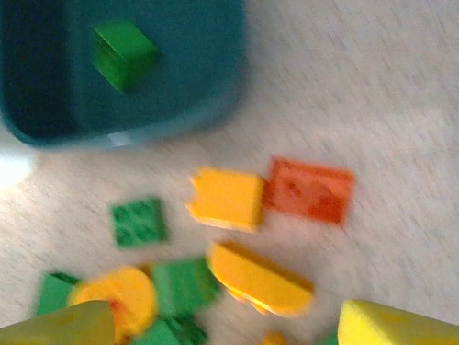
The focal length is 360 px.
If the green brick near x=58, y=285 slid into the yellow brick near x=228, y=202, which way would the yellow brick near x=228, y=202 get knocked from the camera's view, right or left? right
After rotating the image a quarter turn to the right, would the yellow brick near x=228, y=202 sit below or above the green block near x=125, y=53? below
If the photo were a map with north at the top, would the green brick near x=58, y=285 be north of the yellow brick near x=228, y=202? no
